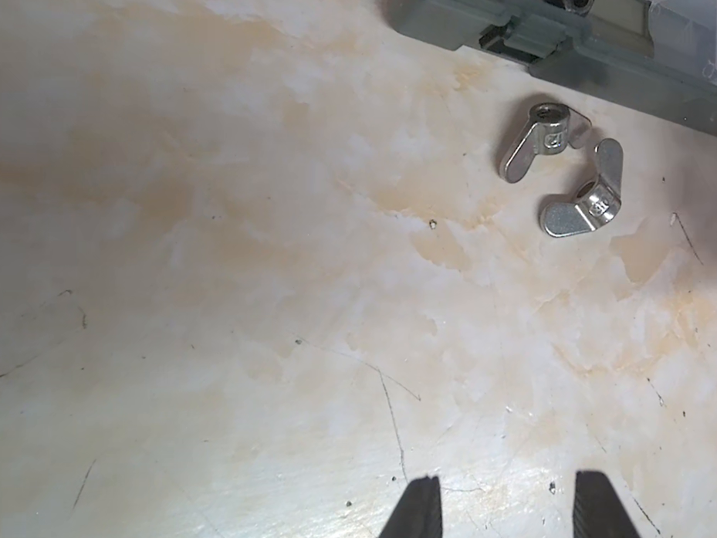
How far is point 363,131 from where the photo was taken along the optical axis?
20.6 cm

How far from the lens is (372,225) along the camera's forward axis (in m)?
0.207

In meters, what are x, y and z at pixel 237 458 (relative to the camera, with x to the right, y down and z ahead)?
(-0.037, 0.058, 0.196)

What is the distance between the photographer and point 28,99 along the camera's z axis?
0.181m

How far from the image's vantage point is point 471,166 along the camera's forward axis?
0.715 feet

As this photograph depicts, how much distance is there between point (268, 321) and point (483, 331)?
8.6 cm

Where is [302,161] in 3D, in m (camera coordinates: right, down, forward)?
(-0.019, -0.038, 0.201)

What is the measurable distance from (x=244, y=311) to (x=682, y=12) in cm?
23.7

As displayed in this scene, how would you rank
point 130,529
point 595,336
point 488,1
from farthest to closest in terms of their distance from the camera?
point 595,336, point 130,529, point 488,1

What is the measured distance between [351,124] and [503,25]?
6.8 cm

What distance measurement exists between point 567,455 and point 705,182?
16.4 cm

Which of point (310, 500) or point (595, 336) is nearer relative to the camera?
point (310, 500)

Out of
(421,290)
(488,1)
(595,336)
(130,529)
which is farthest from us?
(595,336)

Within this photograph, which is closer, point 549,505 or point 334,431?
point 334,431

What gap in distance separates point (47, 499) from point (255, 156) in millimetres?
112

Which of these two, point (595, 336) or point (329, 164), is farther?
point (595, 336)

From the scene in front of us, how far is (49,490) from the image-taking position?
0.604ft

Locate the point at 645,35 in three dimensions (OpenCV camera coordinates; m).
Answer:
(0.153, -0.119, 0.243)

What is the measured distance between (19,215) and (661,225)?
10.38 inches

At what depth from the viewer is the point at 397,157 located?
210mm

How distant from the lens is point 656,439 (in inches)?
9.63

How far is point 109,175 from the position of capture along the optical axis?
0.612 ft

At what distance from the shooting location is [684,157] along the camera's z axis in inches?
9.88
